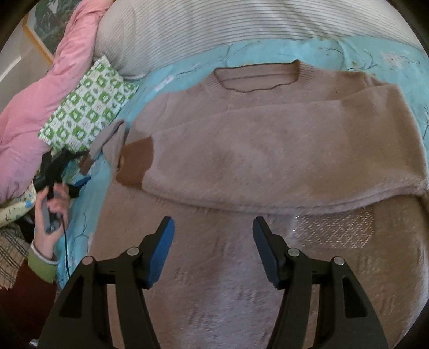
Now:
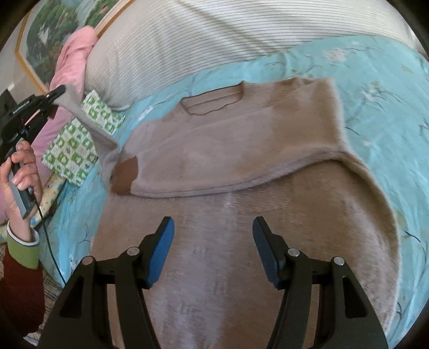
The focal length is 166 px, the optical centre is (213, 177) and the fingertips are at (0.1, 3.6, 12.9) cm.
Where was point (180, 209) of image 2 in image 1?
[219, 229]
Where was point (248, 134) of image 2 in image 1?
[314, 131]
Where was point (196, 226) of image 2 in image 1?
[244, 257]
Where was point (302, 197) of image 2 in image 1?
[384, 237]
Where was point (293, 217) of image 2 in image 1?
[372, 262]
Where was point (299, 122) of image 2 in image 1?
[378, 132]
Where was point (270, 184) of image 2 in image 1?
[350, 213]
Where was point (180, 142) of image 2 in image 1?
[214, 125]
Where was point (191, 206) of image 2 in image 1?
[236, 227]
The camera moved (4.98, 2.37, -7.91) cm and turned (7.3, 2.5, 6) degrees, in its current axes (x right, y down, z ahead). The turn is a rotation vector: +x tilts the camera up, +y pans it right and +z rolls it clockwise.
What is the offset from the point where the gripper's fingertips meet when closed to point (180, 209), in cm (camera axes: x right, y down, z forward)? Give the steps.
Match in image 1: (219, 229)
Lens distortion: small
Without the rotation = (219, 229) rotated by (-7.3, -2.5, -6) degrees = (219, 253)
Disparity in y = 253 − 209 = 44 px
Pixels from centre = 253 − 177 = 76 px
Depth = (focal length × move down − pixels from centre × move ahead) / disparity = (166 × 2.37 − 76 × (-7.91)) / 44 = (393.42 − (-601.16)) / 44 = 994.58 / 44 = 22.6 cm
Right of the camera = (x − centre x) × depth / focal length = (180 − 213) × 22.6 / 166 = -4.5 cm
Down from the camera = (y − centre y) × depth / focal length = (209 − 177) × 22.6 / 166 = 4.4 cm
Offset = (right, down, depth) − fingertips = (-4.5, 4.4, 22.6) − (0.1, 3.6, 12.9) = (-4.6, 0.8, 9.7) cm
Would the fingertips close on that exact spot? no
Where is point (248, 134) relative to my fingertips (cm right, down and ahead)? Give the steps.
Match in image 1: (314, 131)
Lens distortion: too large to triangulate
Depth ≈ 24.4 cm
Right of the camera ≈ 5.4 cm
Down from the camera ≈ -6.6 cm
Offset = (right, down, depth) − fingertips = (5.4, -6.6, 24.4) − (0.1, 3.6, 12.9) = (5.3, -10.2, 11.5) cm
Would the fingertips close on that exact spot? no
